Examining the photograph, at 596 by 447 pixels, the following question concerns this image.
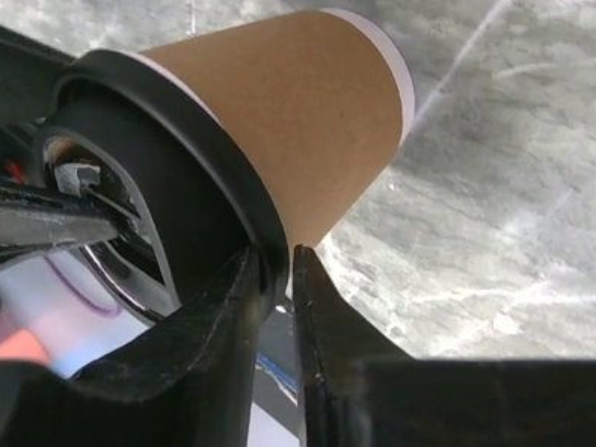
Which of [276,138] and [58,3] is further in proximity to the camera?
[58,3]

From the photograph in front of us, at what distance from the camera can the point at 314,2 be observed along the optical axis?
21.0 centimetres

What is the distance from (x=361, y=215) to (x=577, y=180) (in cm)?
9.4

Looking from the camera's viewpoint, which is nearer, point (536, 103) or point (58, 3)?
point (536, 103)

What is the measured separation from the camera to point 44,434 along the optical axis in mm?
38

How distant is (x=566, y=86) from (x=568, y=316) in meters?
0.086

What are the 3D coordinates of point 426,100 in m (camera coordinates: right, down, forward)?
(0.044, -0.042, 0.202)

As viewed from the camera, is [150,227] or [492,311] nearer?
[150,227]

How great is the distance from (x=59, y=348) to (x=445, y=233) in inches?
25.70

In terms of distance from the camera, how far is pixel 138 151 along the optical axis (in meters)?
0.134

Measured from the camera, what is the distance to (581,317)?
8.19 inches

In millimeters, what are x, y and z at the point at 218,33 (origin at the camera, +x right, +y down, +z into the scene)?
(-23, -54, 167)

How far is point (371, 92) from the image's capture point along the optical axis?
17.9 centimetres

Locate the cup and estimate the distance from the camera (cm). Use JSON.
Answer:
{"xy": [285, 115], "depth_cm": 15.0}

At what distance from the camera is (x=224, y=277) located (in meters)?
0.120

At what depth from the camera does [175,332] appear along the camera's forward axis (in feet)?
0.299

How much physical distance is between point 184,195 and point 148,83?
0.089 ft

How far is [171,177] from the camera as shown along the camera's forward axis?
0.134m
